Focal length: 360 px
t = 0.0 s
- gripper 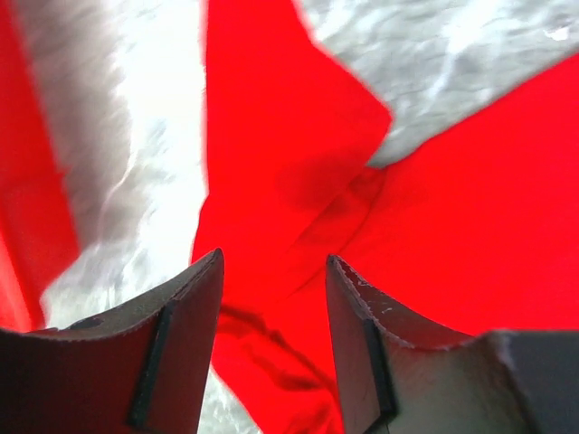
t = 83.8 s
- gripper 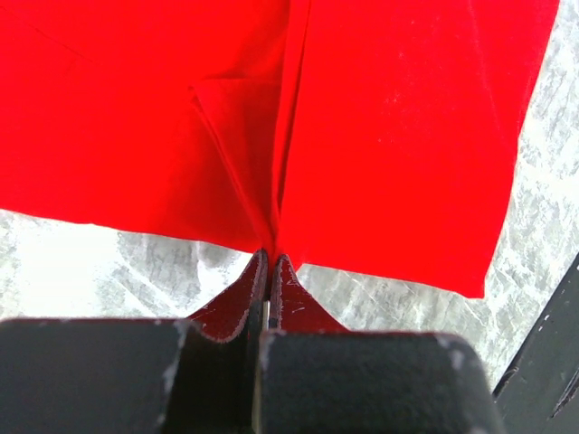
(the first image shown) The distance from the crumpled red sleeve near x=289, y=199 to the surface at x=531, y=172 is 14.5 cm.
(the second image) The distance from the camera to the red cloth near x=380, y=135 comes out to 21.5 cm.
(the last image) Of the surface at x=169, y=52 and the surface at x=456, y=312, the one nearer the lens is the surface at x=169, y=52.
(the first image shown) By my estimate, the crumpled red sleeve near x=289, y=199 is 21.3 cm from the camera.
